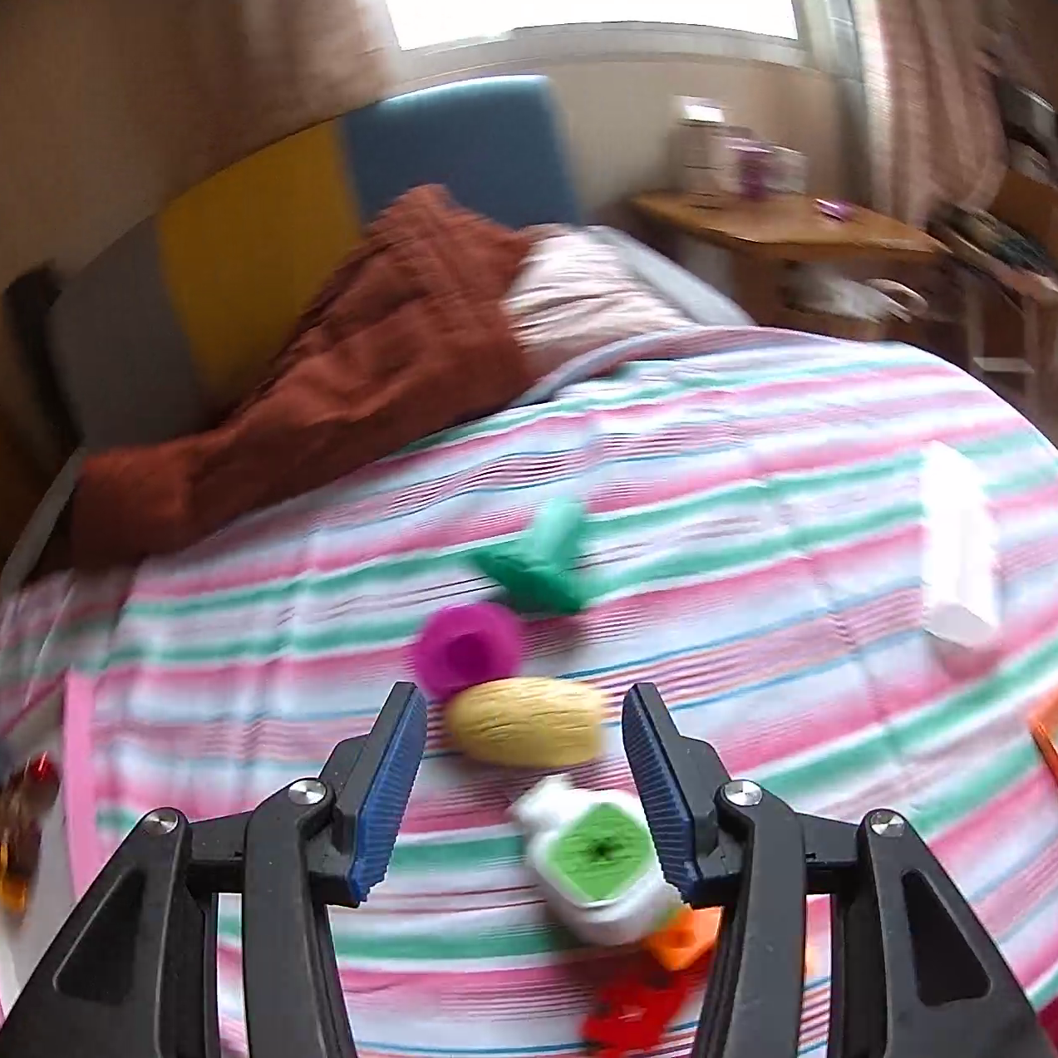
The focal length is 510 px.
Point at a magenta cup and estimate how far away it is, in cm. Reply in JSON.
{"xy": [466, 649], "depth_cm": 24.8}
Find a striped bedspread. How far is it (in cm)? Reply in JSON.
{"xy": [743, 510], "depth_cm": 30.5}
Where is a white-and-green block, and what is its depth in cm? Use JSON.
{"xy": [602, 859], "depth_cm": 15.7}
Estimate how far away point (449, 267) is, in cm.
44.2
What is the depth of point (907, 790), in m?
0.171
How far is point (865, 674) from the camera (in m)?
0.217
